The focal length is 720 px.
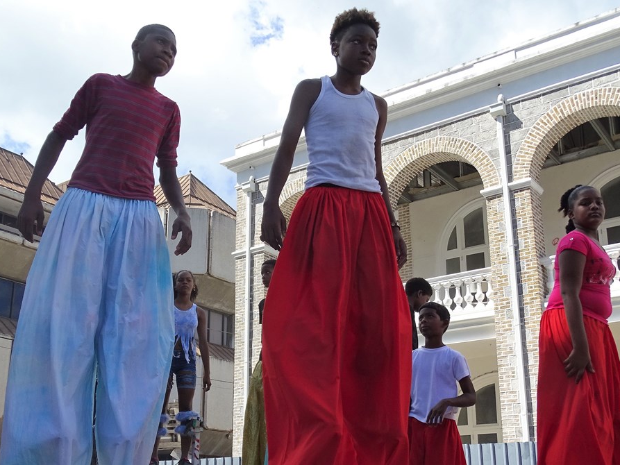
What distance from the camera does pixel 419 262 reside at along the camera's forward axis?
1728cm

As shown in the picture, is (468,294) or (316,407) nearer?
(316,407)

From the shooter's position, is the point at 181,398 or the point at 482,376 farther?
the point at 482,376

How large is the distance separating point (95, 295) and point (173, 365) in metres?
3.26

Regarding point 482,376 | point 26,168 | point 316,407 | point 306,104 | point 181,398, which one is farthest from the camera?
point 26,168

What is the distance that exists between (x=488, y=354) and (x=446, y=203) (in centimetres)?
387

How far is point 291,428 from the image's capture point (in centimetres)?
256

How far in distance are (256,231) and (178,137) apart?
43.1ft

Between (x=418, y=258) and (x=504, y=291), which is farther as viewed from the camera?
(x=418, y=258)

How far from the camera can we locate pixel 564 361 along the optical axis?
11.9ft

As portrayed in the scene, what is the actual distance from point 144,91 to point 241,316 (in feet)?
42.8

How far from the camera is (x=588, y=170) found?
15293 mm

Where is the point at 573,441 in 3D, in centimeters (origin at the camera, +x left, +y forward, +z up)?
(-127, 342, -100)

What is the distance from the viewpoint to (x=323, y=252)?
2791 mm

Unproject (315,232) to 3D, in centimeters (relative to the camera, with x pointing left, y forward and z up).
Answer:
(-2, 286, 0)

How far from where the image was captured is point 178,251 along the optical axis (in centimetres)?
357

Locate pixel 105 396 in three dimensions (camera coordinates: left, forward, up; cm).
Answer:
(81, 286, -65)

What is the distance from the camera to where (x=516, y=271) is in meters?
12.7

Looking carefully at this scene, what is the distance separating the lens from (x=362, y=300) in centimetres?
279

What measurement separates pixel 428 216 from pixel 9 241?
44.0ft

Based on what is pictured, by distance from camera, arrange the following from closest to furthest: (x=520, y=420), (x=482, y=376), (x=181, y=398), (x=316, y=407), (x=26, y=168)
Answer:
(x=316, y=407), (x=181, y=398), (x=520, y=420), (x=482, y=376), (x=26, y=168)

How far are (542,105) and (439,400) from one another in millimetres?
9544

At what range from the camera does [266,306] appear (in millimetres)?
2772
